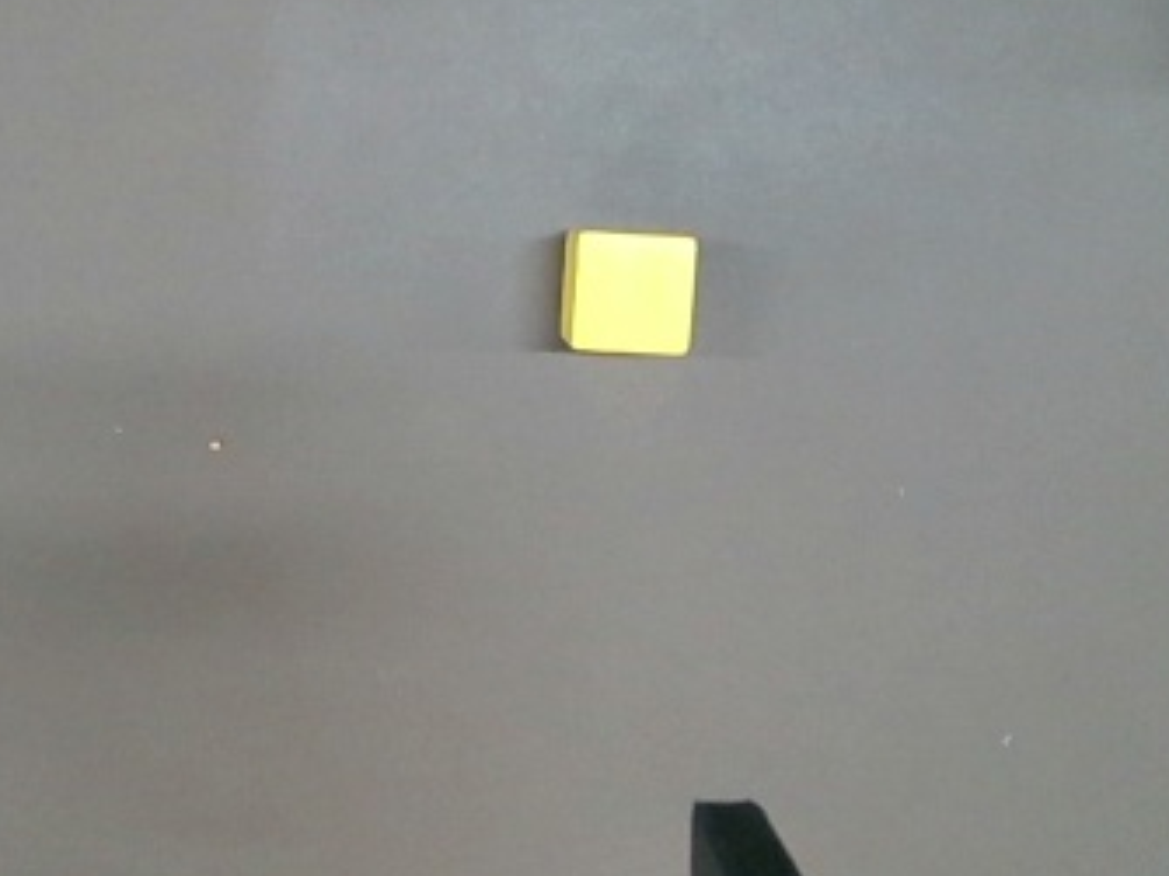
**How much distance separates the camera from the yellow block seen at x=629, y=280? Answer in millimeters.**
roughly 562 millimeters

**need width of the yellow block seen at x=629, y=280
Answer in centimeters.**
roughly 5.3 centimeters

